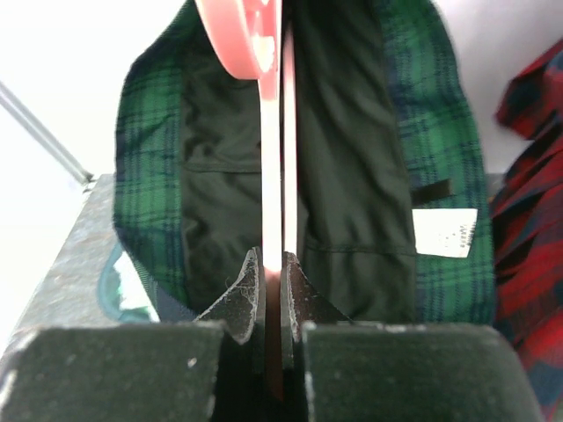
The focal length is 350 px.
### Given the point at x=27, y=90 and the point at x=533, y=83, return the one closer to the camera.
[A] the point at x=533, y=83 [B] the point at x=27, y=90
[A]

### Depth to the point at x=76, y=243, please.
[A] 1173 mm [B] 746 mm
[B]

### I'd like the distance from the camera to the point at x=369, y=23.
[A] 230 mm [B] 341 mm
[A]

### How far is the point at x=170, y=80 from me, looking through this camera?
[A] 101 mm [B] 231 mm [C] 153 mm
[B]

